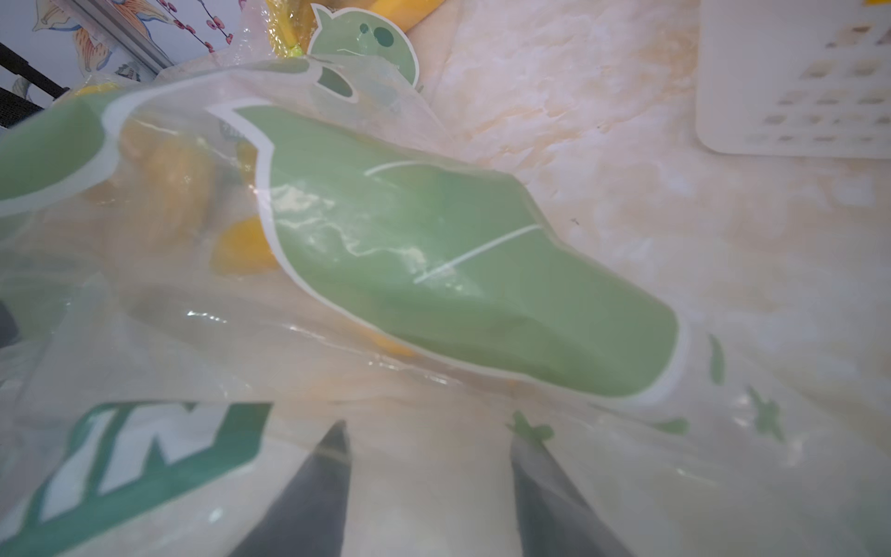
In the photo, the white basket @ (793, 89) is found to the right of the gripper.
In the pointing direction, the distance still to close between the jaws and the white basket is 0.07 m.
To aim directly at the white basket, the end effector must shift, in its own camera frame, up.
